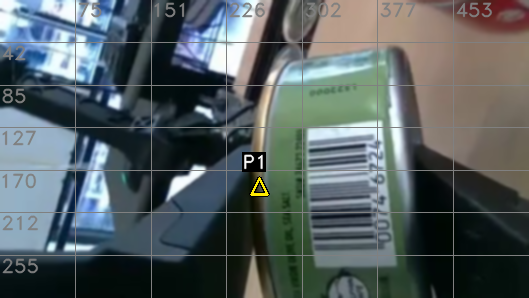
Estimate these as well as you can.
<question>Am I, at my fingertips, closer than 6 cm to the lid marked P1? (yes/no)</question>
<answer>yes</answer>
